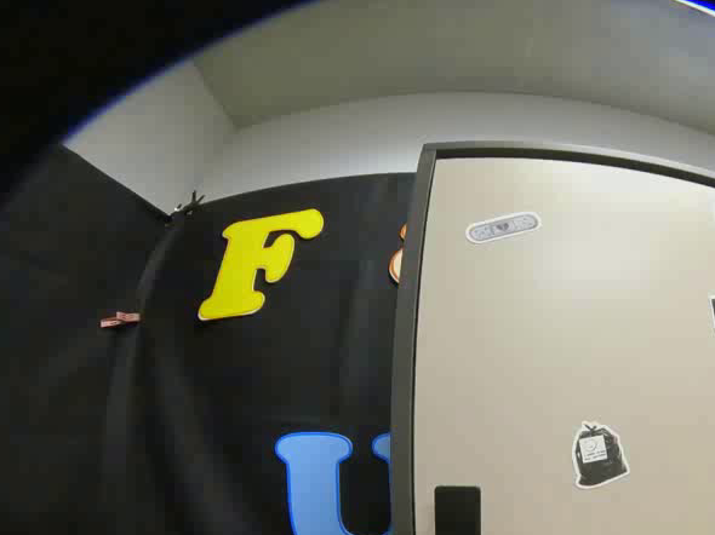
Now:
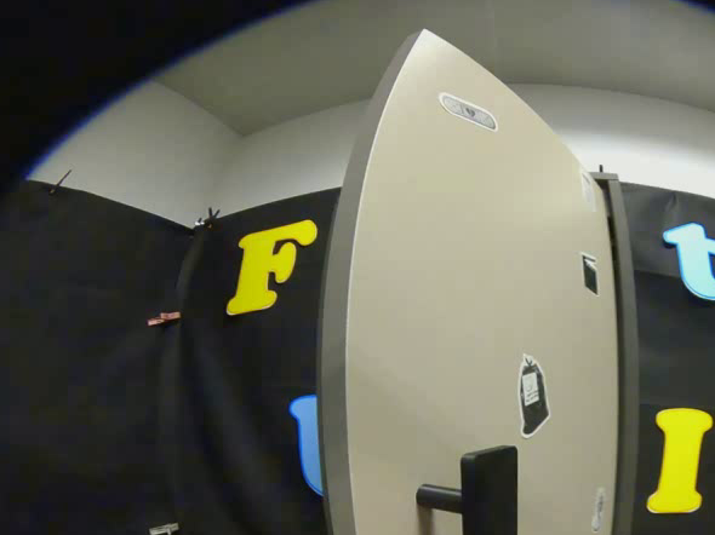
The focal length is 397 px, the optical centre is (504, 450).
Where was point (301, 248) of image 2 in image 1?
[301, 242]
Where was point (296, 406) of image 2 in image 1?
[284, 444]
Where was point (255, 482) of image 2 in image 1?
out of view
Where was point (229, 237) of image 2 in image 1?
[212, 225]
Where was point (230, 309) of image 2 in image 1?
[204, 312]
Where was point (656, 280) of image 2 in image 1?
hidden
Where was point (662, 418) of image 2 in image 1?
hidden
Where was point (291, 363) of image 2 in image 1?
[274, 387]
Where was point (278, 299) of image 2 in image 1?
[265, 303]
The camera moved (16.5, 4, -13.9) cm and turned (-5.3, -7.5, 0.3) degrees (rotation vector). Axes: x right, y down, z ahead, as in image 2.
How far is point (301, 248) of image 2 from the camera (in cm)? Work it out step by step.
Match in image 1: (301, 242)
Lens distortion: too large to triangulate
Depth by eye: about 76.4 cm
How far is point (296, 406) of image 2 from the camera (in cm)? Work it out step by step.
Match in image 1: (284, 444)
Lens distortion: too large to triangulate
Depth by eye: about 82.7 cm
